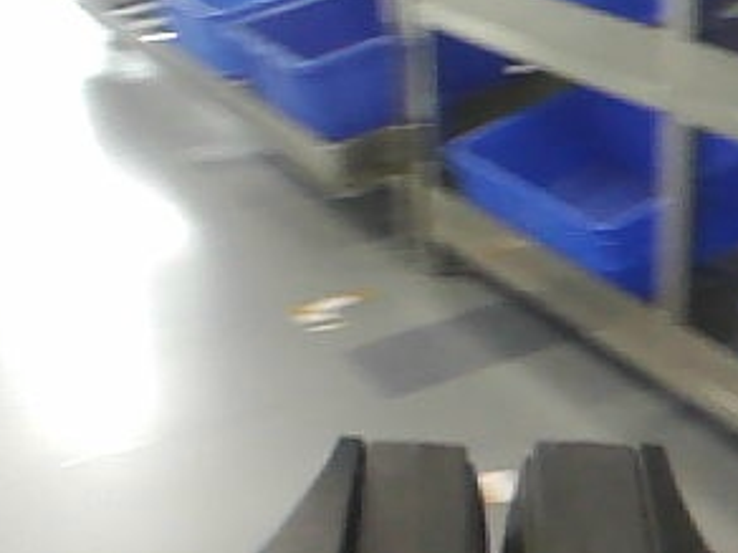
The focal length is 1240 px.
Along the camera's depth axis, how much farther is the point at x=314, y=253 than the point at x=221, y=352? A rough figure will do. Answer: Roughly 0.4 m farther from the camera.
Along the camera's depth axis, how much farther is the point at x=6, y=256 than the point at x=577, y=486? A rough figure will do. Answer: Roughly 2.4 m farther from the camera.
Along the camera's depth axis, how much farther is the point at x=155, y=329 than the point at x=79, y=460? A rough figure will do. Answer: Roughly 0.4 m farther from the camera.
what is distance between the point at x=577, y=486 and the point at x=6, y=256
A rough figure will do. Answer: Just about 2.5 m.
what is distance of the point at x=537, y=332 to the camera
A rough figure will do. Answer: Somewhere near 2.2 m.
